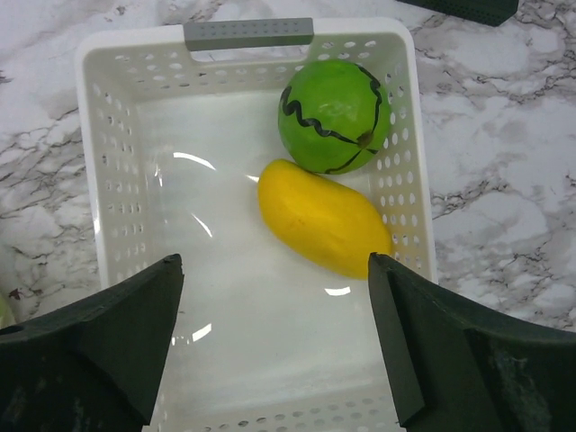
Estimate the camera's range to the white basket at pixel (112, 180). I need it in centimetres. 22.8 centimetres
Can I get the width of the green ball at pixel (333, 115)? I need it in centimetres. 7.6 centimetres
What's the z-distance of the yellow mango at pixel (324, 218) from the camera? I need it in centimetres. 25.0 centimetres
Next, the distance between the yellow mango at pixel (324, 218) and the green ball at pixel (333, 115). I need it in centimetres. 7.0 centimetres
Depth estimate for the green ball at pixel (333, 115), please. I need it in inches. 8.8 inches
